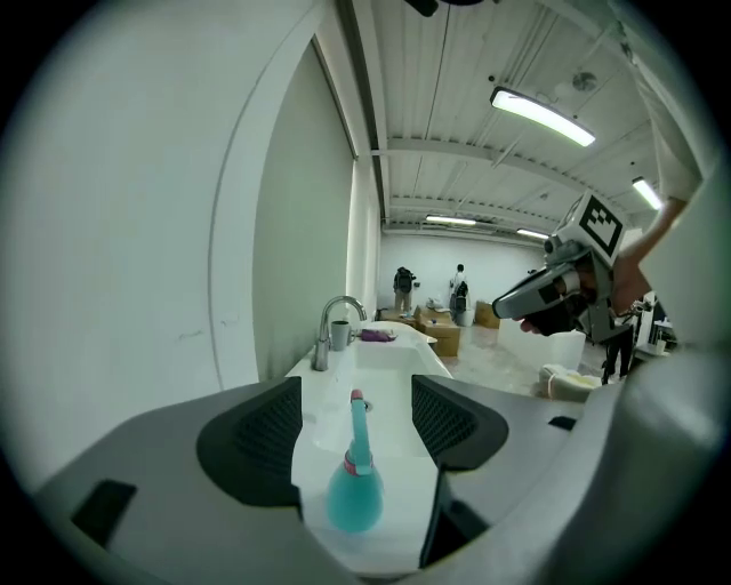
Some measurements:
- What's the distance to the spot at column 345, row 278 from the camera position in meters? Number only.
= 1.74
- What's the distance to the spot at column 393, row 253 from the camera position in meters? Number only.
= 4.29
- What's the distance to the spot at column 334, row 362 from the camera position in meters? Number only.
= 0.62
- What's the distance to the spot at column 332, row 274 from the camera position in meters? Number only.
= 1.30
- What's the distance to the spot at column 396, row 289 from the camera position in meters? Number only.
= 3.76
